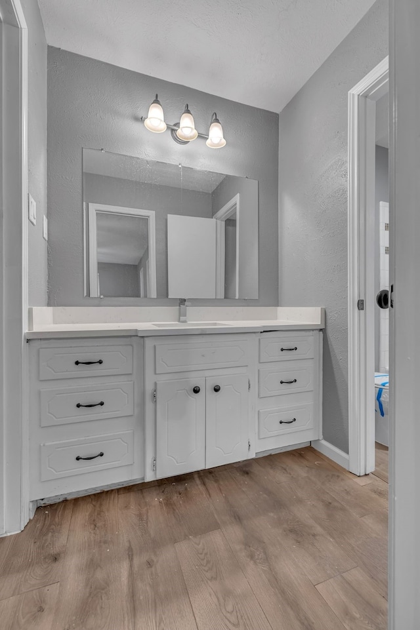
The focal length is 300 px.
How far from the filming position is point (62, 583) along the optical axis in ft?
3.28

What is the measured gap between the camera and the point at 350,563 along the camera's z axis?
3.53 ft

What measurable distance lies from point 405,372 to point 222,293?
1733 mm

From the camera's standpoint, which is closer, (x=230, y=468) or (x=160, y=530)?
(x=160, y=530)

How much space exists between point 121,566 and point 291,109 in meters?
2.84

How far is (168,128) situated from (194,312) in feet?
4.21

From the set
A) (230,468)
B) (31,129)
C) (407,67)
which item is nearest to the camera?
(407,67)

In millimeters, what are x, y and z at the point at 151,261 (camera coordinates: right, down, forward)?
(-393, -360, 2035)

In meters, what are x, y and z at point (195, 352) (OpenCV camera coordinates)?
(-0.07, 0.20, 1.57)

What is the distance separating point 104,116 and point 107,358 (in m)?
1.58

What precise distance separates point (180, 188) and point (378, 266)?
1.94 m

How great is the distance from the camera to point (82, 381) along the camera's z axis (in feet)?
4.57

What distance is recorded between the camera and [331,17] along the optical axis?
162 centimetres

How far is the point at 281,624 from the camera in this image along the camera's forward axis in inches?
34.3

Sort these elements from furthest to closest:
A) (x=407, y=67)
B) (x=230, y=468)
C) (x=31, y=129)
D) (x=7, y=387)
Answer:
(x=230, y=468) → (x=31, y=129) → (x=7, y=387) → (x=407, y=67)

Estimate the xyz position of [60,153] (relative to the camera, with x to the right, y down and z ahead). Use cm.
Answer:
(-92, -99, 184)

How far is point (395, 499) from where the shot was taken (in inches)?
21.6

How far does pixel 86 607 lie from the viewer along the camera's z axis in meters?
0.92

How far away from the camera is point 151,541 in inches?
46.7

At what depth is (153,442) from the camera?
1.49m

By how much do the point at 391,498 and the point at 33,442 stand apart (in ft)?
4.47

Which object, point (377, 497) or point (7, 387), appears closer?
point (7, 387)

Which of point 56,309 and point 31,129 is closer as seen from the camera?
point 31,129
